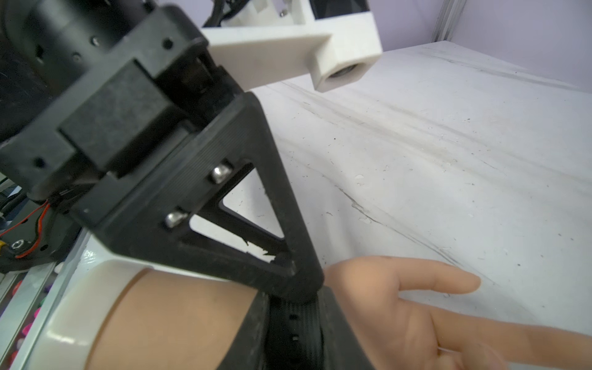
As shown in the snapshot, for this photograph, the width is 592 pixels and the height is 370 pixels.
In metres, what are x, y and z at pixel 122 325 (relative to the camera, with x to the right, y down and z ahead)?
(-0.070, 0.055, 0.085)

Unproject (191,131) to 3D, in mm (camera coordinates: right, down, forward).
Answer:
(-31, -14, 64)

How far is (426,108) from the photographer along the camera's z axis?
0.325 meters

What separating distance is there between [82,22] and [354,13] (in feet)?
0.326

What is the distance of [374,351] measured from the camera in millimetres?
98

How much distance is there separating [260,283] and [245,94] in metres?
0.065

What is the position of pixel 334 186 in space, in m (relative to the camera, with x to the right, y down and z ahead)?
(0.046, 0.006, 0.232)

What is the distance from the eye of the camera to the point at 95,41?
0.063m

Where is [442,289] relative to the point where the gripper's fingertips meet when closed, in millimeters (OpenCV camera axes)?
(86, 8, 25)

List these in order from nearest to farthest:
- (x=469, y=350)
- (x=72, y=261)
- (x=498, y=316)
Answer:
1. (x=469, y=350)
2. (x=498, y=316)
3. (x=72, y=261)

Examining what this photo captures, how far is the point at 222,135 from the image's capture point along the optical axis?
6.4cm

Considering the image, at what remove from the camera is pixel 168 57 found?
0.057 metres

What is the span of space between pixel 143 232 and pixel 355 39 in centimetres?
11.0

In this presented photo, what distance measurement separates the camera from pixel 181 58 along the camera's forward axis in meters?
0.058

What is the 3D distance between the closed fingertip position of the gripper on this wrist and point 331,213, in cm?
12.1

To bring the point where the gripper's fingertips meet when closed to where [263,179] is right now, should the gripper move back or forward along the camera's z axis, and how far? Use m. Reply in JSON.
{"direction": "back", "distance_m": 0.022}

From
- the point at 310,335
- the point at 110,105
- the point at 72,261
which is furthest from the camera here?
the point at 72,261

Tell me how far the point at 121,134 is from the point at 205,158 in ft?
0.071

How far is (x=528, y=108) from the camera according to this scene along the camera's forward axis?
307 mm

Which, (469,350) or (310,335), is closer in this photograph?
(310,335)

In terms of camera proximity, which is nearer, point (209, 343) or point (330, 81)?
point (209, 343)

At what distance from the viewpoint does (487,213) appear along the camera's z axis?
0.644ft

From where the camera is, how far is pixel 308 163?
0.259m

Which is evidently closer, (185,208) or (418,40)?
(185,208)

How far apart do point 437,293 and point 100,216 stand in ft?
0.662

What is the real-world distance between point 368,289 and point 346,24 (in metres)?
0.118

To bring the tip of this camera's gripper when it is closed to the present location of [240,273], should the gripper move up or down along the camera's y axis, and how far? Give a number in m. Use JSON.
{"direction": "up", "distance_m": 0.018}
